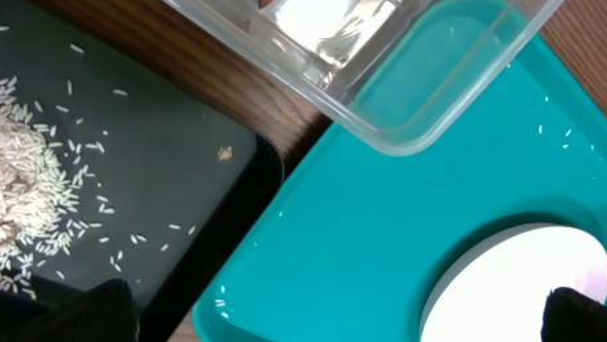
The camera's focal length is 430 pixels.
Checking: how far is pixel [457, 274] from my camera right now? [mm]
Around 338 mm.
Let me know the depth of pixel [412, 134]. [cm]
17 cm or so.
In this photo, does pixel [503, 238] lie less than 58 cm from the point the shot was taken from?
Yes
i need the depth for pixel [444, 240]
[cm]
Depth: 33 cm.
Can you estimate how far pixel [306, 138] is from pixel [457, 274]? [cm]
They're about 17 cm apart.
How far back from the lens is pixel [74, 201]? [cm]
About 26 cm from the camera.
